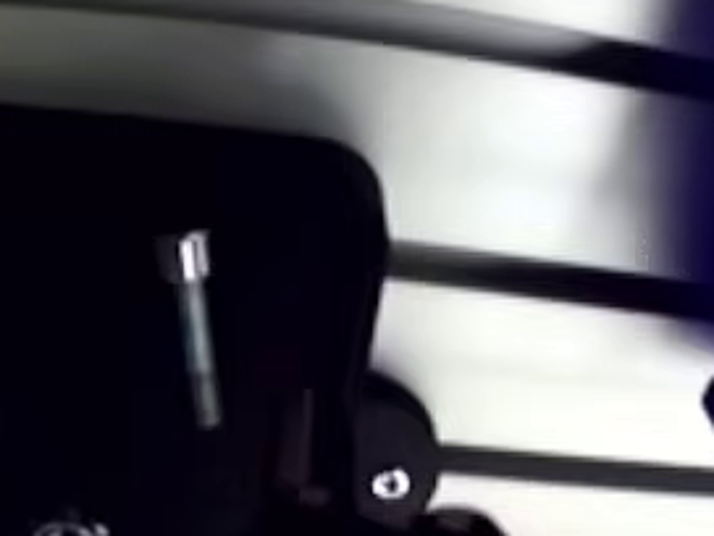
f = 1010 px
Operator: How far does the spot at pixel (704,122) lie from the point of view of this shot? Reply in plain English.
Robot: The camera is separated from the spot at pixel (704,122) by 7.8 inches.
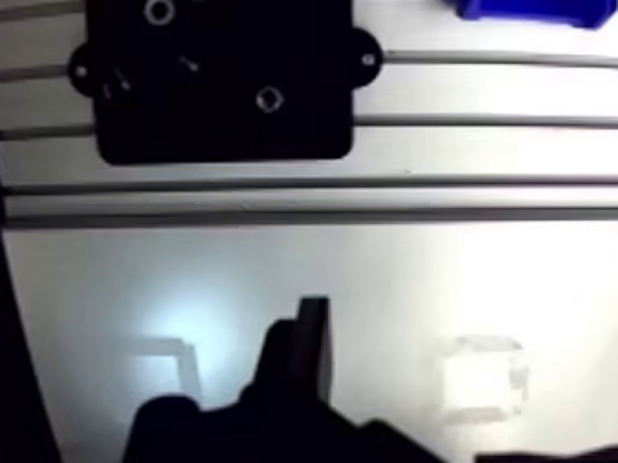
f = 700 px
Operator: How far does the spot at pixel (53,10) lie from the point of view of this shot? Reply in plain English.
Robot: The camera is separated from the spot at pixel (53,10) by 20.2 inches.
